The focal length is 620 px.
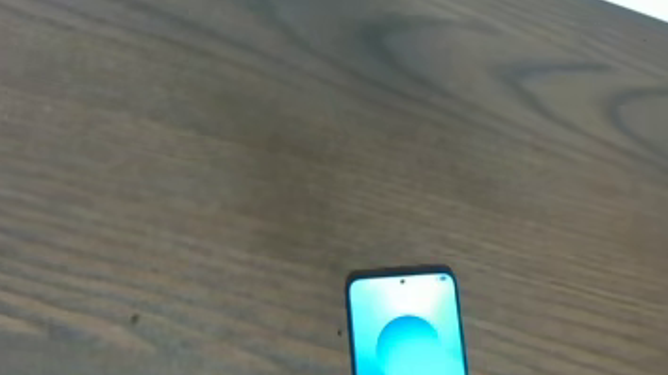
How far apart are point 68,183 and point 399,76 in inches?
9.09

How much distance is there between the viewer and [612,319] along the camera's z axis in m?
0.425

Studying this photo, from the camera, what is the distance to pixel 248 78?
443mm

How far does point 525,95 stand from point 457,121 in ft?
0.215

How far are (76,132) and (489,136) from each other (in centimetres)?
27.9

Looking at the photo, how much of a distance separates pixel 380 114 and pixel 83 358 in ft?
0.805

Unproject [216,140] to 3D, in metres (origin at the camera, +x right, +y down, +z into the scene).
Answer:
(-0.075, -0.030, 0.425)

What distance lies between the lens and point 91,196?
1.318 feet

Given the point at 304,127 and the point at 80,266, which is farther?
the point at 304,127

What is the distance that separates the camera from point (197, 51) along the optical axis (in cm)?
44.4

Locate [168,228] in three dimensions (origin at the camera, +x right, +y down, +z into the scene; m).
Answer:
(-0.100, 0.027, 0.402)

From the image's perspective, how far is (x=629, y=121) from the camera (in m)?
0.484

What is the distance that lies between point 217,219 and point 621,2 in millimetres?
390

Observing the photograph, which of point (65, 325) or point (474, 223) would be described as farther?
point (474, 223)

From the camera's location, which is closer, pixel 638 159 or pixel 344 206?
pixel 344 206

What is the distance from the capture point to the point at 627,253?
445mm

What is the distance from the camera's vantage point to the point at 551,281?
428mm

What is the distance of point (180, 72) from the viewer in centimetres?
43.7

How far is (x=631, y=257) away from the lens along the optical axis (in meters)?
0.444

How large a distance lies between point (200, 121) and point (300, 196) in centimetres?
8.2

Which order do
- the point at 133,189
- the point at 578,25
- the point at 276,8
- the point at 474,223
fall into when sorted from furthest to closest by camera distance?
the point at 578,25
the point at 276,8
the point at 474,223
the point at 133,189

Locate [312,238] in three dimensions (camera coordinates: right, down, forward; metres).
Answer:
(-0.013, 0.034, 0.413)

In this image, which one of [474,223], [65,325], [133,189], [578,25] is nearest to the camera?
[65,325]
